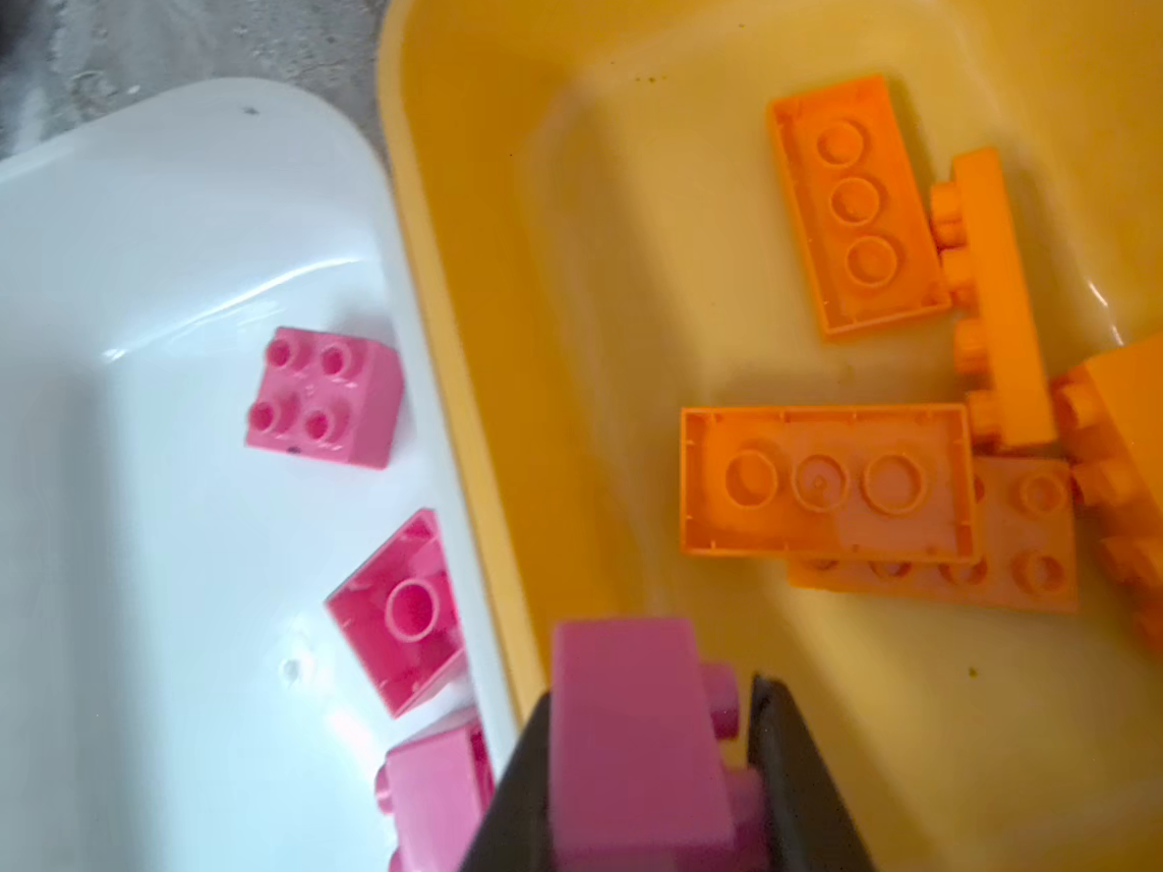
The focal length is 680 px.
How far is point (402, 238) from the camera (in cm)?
14.1
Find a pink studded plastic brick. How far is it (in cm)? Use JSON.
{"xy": [323, 410], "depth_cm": 17.8}
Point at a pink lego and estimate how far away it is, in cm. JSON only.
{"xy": [655, 817], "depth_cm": 7.1}
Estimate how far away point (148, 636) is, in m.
0.192
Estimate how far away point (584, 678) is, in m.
0.086
